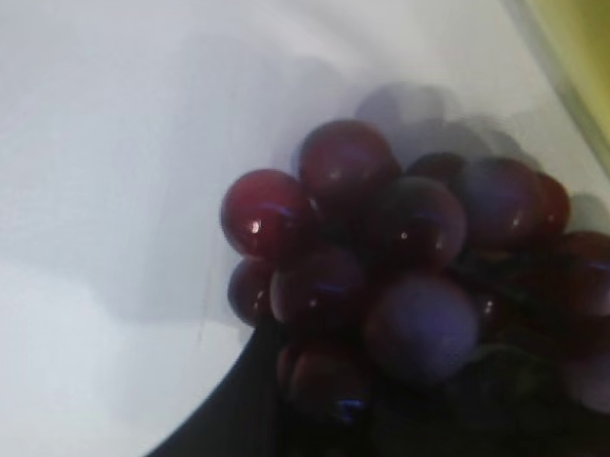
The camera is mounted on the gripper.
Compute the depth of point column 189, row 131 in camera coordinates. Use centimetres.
12.3 centimetres

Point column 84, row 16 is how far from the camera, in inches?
4.5 inches

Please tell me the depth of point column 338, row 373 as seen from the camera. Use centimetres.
9.3 centimetres

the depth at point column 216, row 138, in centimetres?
12.4 centimetres

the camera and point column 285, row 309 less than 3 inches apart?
nope

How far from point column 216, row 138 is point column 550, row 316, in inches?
3.3 inches

